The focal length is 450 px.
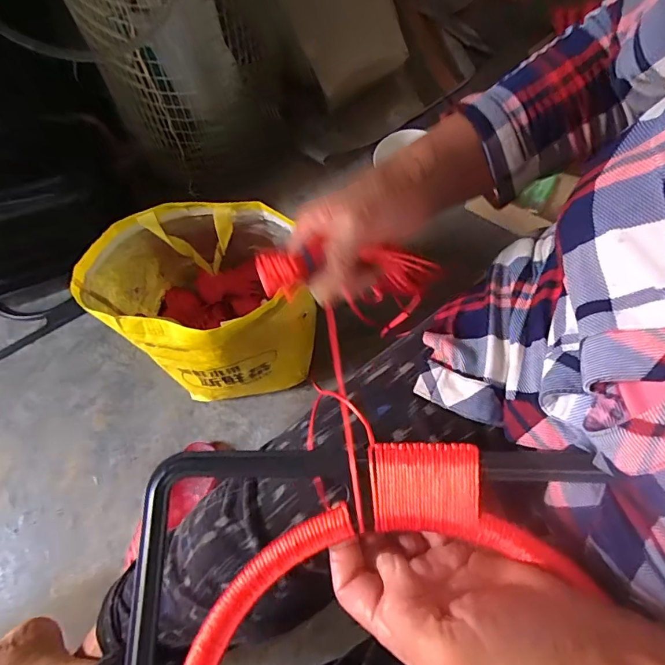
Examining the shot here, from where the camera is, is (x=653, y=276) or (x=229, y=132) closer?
(x=653, y=276)

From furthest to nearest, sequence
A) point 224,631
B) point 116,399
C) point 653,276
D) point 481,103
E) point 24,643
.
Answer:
1. point 116,399
2. point 24,643
3. point 481,103
4. point 224,631
5. point 653,276

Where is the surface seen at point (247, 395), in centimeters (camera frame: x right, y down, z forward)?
(-13.6, 10.1, 72.9)

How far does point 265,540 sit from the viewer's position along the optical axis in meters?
0.351

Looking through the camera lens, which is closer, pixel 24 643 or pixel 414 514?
pixel 414 514

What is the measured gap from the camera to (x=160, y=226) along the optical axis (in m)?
0.608

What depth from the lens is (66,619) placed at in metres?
0.644

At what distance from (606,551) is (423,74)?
958mm

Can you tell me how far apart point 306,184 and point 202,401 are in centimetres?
46.0

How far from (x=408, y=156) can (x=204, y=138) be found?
0.534 meters

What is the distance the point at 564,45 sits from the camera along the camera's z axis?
1.122 ft

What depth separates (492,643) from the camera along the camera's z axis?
0.202m

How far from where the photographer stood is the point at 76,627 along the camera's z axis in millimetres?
641

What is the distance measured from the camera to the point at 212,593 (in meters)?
0.368

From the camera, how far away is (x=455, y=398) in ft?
1.061

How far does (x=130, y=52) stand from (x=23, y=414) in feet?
1.974

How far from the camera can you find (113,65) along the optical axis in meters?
0.655

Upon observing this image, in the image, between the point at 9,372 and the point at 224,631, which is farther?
the point at 9,372

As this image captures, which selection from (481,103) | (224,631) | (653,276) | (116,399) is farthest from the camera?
(116,399)

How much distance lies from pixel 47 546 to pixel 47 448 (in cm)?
15.3

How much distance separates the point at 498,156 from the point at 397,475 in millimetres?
251

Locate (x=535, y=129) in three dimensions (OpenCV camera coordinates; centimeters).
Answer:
(15.5, -15.5, 34.8)

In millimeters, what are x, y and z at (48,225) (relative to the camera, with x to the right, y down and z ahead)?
(-451, -170, 723)
